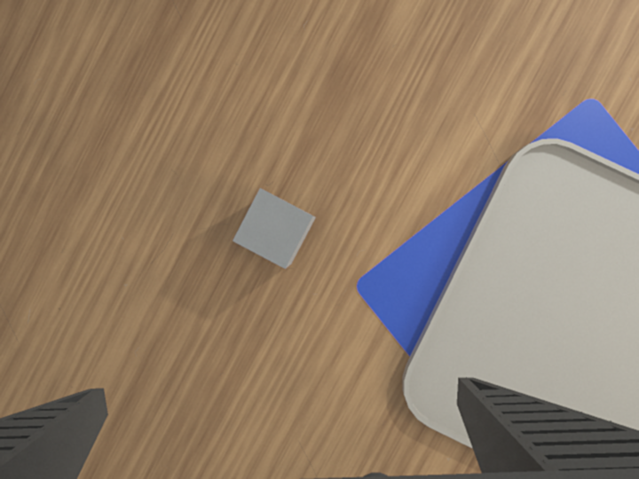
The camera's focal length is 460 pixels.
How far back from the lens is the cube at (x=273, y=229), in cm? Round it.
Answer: I'd estimate 36 cm.
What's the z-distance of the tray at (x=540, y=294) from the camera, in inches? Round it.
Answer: The tray at (x=540, y=294) sits about 15 in away.
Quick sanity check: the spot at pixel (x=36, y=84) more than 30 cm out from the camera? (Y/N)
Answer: Y
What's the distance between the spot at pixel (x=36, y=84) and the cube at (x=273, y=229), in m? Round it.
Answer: approx 0.26 m
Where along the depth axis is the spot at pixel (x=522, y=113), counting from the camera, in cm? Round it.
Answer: The depth is 39 cm.
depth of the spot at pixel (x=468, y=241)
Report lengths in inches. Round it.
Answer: The camera is 15 in from the spot at pixel (x=468, y=241).
